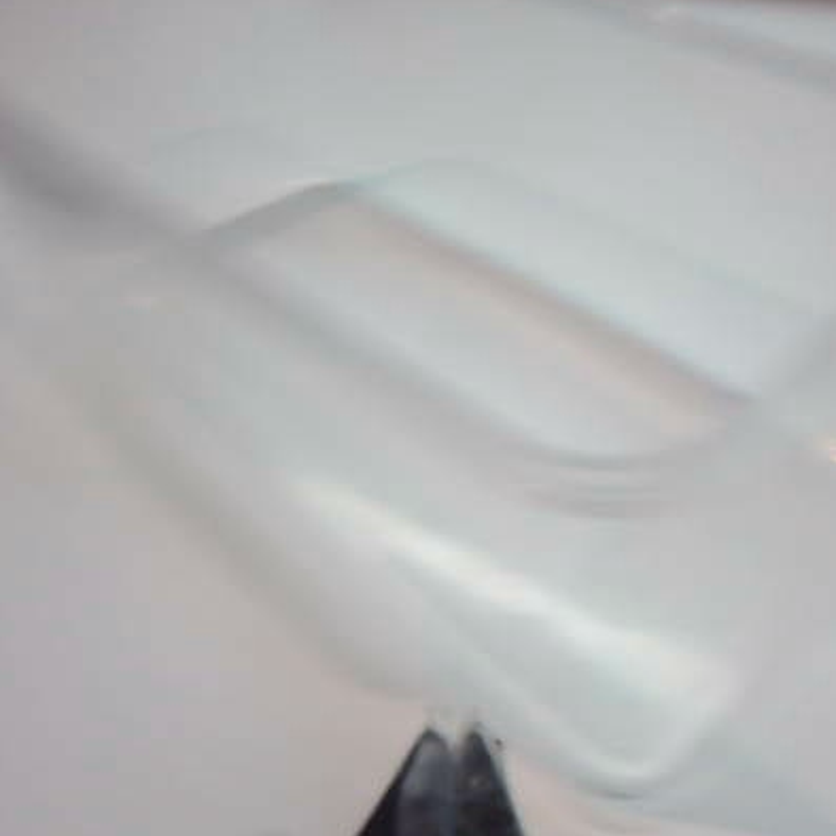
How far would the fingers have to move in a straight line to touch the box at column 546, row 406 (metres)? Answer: 0.184 metres.
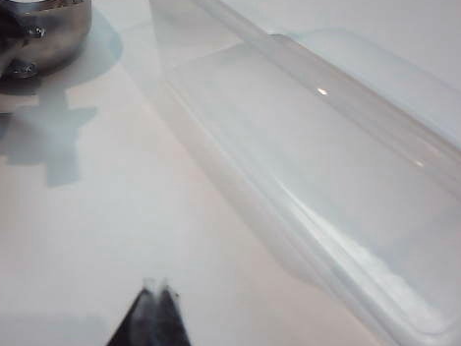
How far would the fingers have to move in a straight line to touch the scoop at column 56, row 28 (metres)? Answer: 0.272 metres.
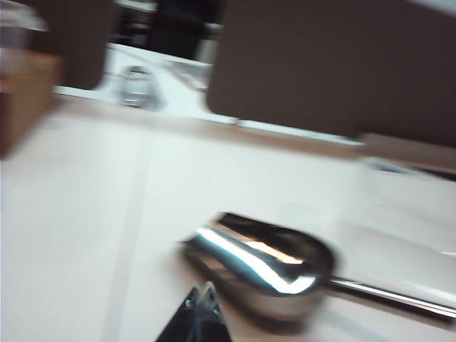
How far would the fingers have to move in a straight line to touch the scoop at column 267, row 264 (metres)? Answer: 0.096 metres.
